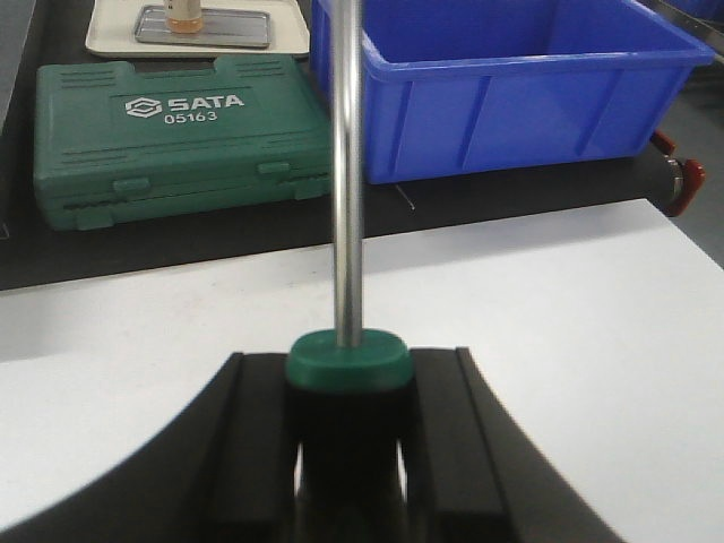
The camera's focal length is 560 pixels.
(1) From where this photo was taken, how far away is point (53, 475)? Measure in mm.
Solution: 462 mm
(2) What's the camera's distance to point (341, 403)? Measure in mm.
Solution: 105 mm
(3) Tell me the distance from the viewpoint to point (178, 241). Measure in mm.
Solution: 639 mm
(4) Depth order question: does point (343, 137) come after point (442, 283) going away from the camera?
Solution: Nope
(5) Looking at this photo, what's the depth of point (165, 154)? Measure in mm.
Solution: 614 mm
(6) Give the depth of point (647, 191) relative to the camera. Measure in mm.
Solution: 830 mm
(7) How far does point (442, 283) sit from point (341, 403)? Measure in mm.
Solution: 567 mm
